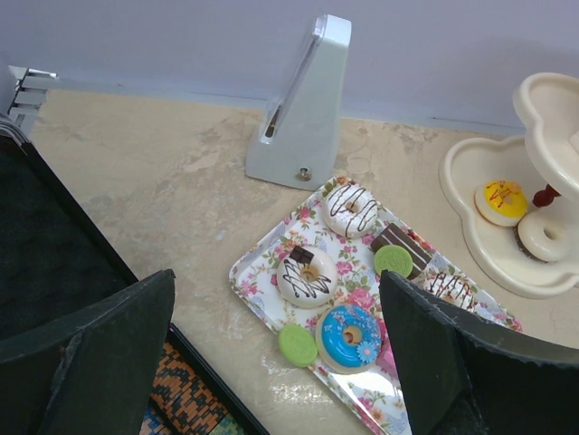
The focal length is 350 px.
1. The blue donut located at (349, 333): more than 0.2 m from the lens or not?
Yep.
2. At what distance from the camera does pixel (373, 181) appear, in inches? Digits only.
19.4
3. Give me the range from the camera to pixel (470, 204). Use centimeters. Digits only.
49.0
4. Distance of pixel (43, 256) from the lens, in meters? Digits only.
0.245
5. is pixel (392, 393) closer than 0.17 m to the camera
Nope.
